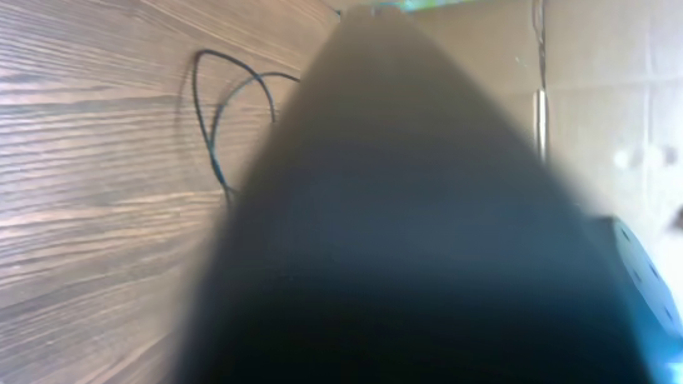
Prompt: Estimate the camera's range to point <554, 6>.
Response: Depth: 0.855 m.

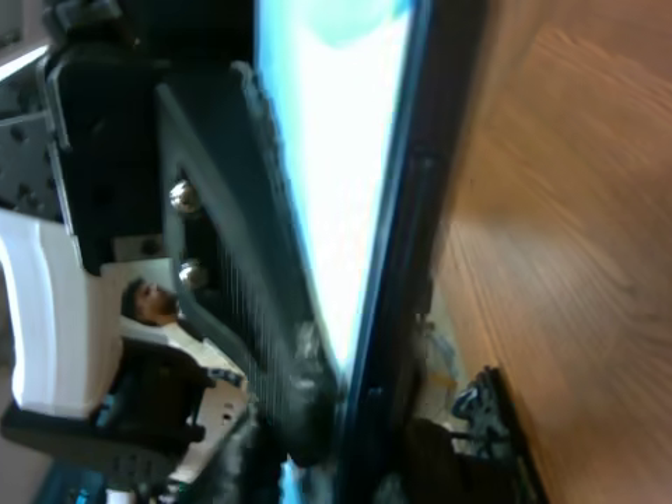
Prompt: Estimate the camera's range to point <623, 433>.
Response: Depth: 0.401 m.

